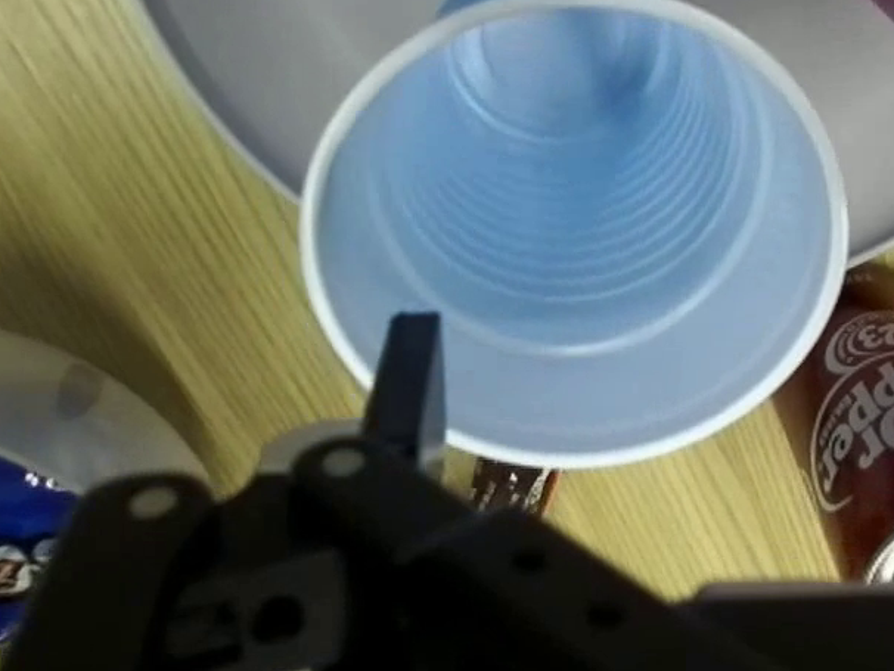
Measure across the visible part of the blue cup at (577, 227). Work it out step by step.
True span: about 9.0 cm
Edges: (300, 227), (846, 227)
Apparent span = 846 - 300 = 546 px
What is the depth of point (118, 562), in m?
0.096
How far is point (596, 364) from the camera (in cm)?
22.2
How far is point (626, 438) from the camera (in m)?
0.207
